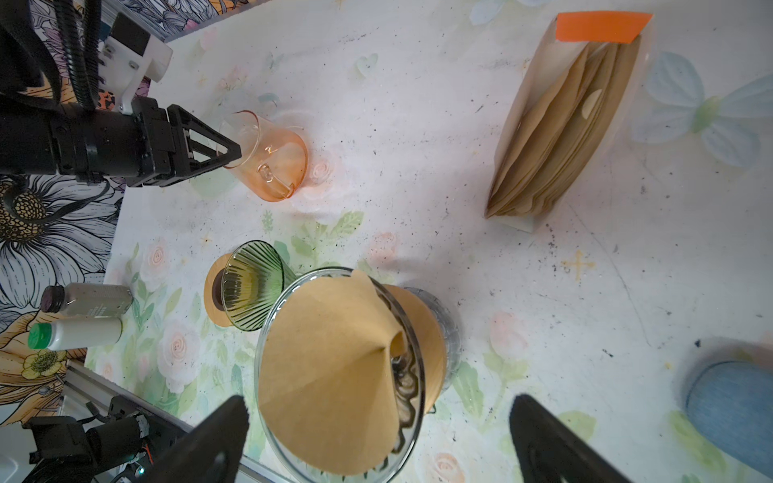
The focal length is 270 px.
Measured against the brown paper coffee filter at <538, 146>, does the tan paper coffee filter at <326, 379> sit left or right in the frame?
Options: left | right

left

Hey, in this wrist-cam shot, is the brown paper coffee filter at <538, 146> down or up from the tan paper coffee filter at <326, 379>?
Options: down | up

up

